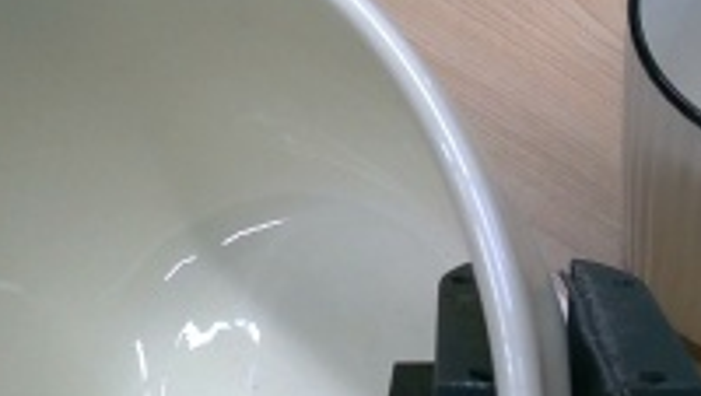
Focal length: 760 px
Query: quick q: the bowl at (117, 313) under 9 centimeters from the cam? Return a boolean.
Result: false
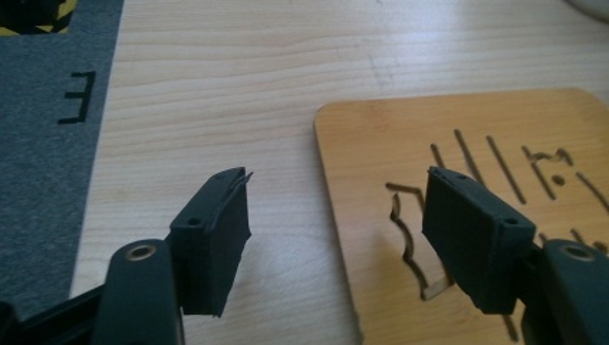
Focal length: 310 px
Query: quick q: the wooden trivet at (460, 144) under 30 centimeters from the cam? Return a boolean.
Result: true
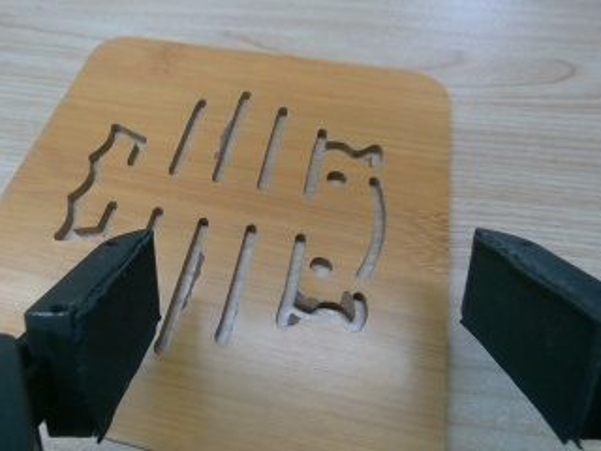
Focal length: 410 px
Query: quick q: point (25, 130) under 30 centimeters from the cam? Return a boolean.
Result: true
